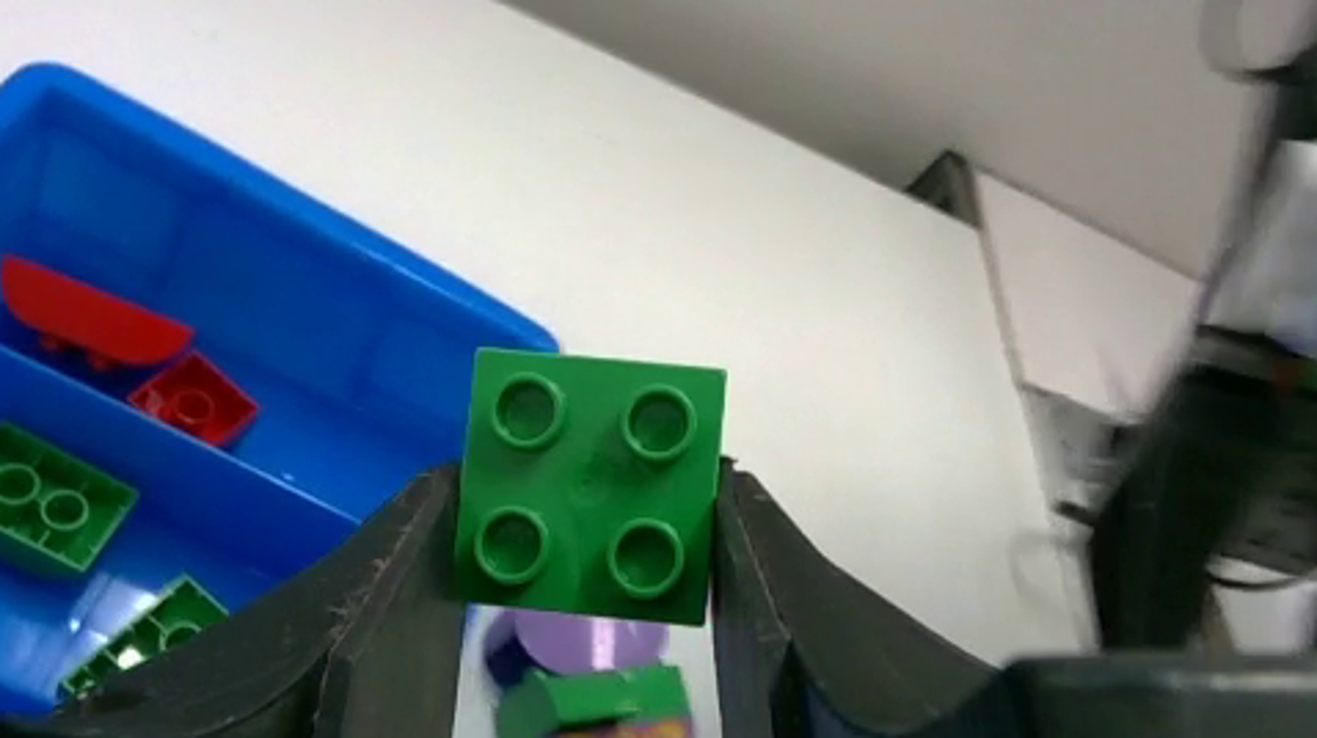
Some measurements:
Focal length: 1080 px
The green brick @ x=590, y=452 is roughly 31 mm across.
